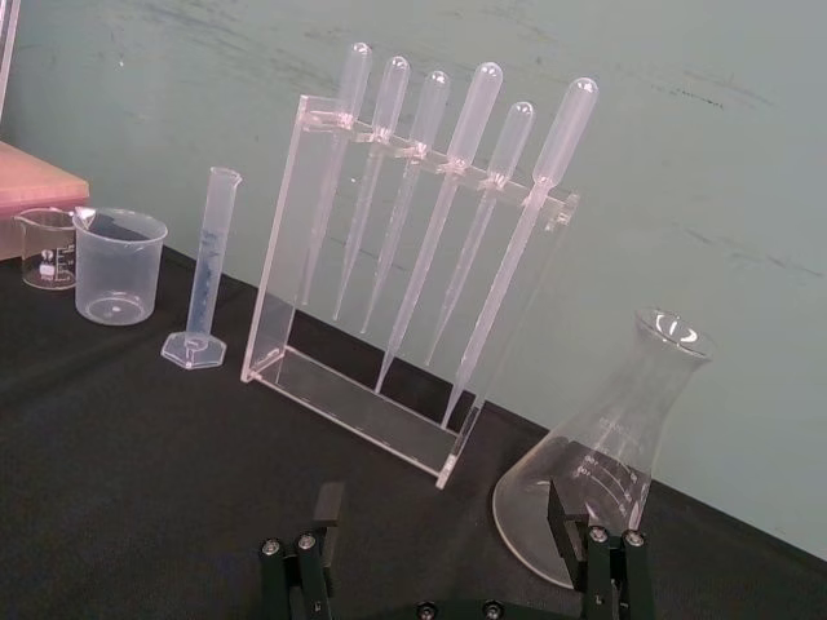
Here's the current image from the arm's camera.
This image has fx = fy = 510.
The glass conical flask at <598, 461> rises 5.9 inches from the work surface.
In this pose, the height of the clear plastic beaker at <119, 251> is 2.7 inches.
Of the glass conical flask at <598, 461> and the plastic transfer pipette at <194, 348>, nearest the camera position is the glass conical flask.
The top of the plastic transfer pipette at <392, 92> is 8.5 inches above the work surface.
